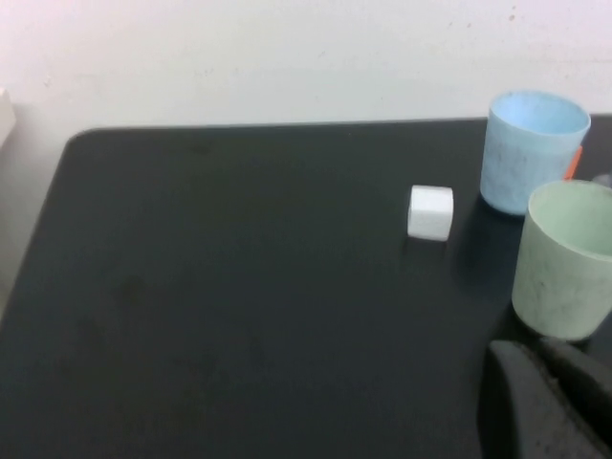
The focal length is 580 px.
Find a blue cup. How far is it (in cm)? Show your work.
Location: (533, 147)
Edge pixels: (510, 215), (547, 92)
Span in pixels = √((547 - 510)² + (215 - 92)²) = 128 px
Real span ≈ 10.9 cm
Depth = focal length · real span / span in pixels = 580 · 10.9 / 128 = 49.4 cm
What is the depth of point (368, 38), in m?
0.593
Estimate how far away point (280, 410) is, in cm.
35.1
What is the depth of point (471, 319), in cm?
41.6
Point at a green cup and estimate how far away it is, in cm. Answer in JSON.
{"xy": [566, 259], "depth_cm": 36.6}
